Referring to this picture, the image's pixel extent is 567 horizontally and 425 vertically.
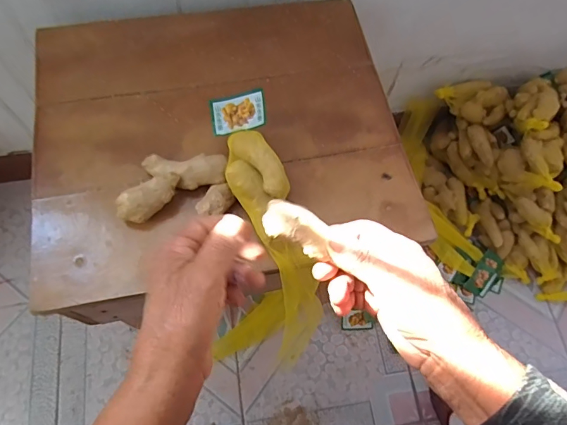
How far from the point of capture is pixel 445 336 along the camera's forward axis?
0.890ft

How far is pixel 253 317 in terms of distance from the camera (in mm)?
774

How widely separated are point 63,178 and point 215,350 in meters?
0.438

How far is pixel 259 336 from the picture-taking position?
75.7 centimetres

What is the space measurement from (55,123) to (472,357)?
45.5cm

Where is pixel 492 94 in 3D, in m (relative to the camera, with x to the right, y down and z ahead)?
(0.387, -0.219, 0.781)

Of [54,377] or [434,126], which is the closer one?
[54,377]

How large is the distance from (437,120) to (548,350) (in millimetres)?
481

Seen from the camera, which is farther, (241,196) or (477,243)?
(477,243)

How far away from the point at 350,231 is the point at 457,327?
0.099 m

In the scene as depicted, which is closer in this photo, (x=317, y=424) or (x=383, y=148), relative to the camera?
(x=383, y=148)

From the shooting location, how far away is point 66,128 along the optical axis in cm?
45.7

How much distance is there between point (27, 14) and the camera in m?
0.531

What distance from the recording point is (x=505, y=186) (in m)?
0.776

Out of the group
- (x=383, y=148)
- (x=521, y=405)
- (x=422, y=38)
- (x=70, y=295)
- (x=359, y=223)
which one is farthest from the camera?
(x=422, y=38)

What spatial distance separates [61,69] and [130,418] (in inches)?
16.10

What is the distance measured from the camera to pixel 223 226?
0.981 ft

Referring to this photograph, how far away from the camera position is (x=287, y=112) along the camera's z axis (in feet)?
1.580

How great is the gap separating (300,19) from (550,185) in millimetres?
494

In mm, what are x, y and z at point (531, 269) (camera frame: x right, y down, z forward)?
(474, 110, 806)

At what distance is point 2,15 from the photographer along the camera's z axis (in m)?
0.530

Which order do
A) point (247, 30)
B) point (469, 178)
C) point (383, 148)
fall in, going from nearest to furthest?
point (383, 148), point (247, 30), point (469, 178)

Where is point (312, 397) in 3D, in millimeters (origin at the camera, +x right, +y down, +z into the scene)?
(51, 320, 727)
